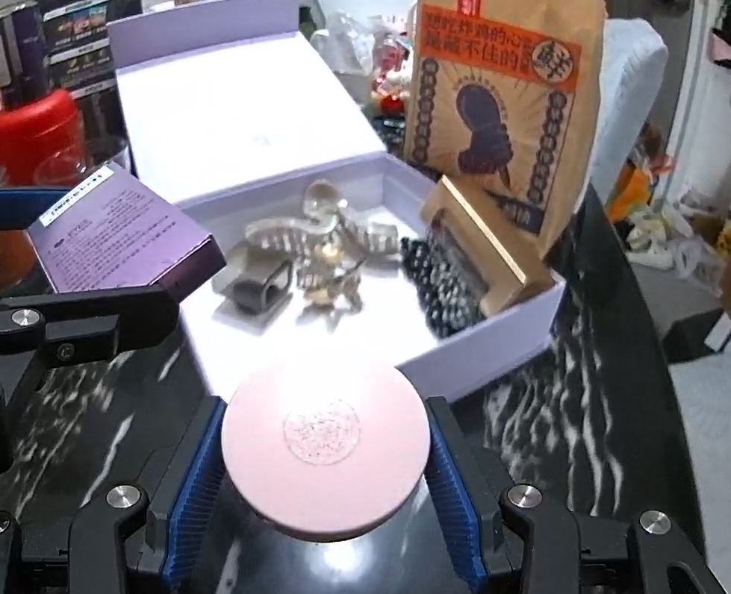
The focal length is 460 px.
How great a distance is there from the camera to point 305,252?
0.351 meters

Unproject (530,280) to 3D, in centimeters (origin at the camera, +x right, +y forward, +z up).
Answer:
(9.6, 25.5, 0.9)

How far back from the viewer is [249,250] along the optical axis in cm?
34.0

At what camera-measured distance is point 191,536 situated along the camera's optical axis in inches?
3.11

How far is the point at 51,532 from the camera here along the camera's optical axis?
0.065 metres

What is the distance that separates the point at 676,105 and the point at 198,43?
1.986 m

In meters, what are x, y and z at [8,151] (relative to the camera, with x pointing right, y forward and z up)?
(-0.323, 0.311, 0.133)

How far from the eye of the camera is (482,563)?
7.0cm

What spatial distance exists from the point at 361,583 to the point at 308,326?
0.180 meters

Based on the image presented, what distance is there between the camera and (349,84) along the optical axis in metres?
0.478

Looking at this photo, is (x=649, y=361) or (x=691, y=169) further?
(x=691, y=169)

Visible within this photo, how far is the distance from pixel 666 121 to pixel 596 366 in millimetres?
1987

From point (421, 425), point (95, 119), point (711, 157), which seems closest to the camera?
point (421, 425)

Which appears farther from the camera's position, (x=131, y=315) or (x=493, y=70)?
(x=493, y=70)

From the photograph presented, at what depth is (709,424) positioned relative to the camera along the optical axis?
53.0cm

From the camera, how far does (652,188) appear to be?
170.8 cm

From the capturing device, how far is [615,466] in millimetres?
238

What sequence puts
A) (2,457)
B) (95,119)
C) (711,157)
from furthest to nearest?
(711,157) > (95,119) > (2,457)

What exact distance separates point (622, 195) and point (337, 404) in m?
1.983

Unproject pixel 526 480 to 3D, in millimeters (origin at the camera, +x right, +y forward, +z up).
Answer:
(93, 236, -104)

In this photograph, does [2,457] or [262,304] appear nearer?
[2,457]

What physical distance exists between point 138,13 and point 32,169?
212mm

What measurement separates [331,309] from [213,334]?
88mm
